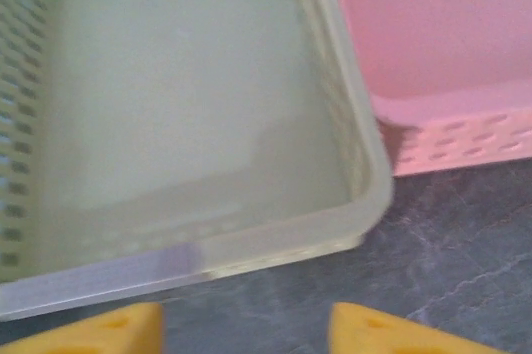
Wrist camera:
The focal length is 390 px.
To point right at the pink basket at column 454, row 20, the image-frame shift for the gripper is up.
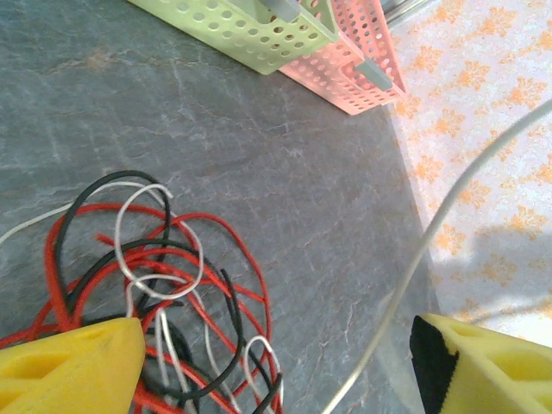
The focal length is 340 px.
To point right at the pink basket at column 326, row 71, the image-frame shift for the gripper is up.
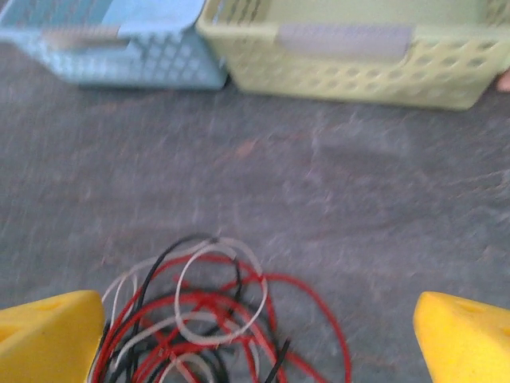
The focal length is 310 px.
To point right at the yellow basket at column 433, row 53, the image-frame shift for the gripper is up.
